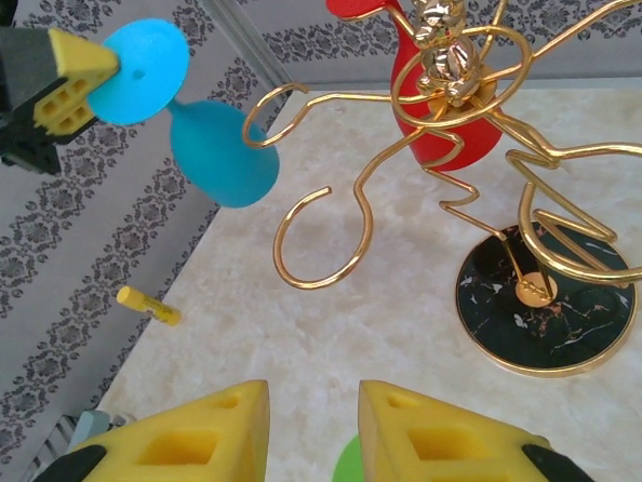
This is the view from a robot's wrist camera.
Operator: Tell me how far it is between pixel [422, 19] and pixel [204, 223].
[a] 70 cm
[b] 196 cm
[c] 117 cm
[d] 326 cm
Robot: [a] 70 cm
Operator: What depth does the camera see pixel [358, 91] at?
[a] 73 cm
[b] 34 cm
[c] 157 cm
[d] 16 cm
Robot: [a] 73 cm
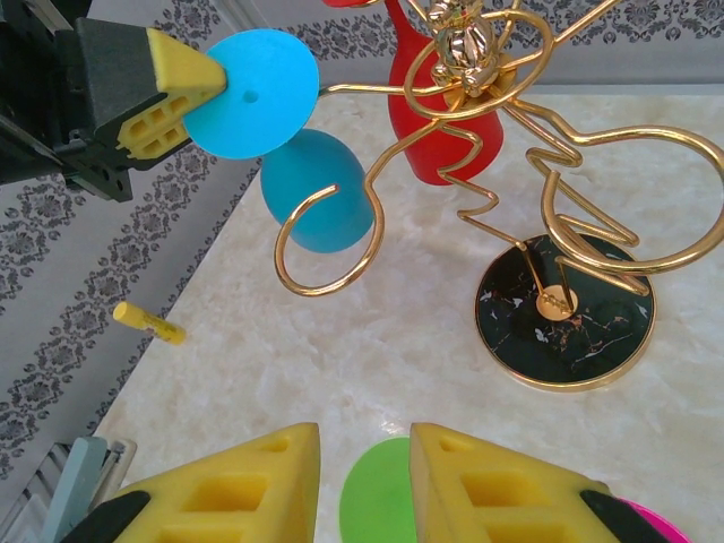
Operator: Tell me how far it is between pixel [68, 406] and pixel [213, 379].
[a] 56 cm
[b] 14 cm
[c] 28 cm
Robot: [c] 28 cm
Operator: What depth does the camera see pixel [455, 444] at?
[a] 21 cm
[b] 13 cm
[c] 34 cm
[d] 8 cm
Robot: [d] 8 cm
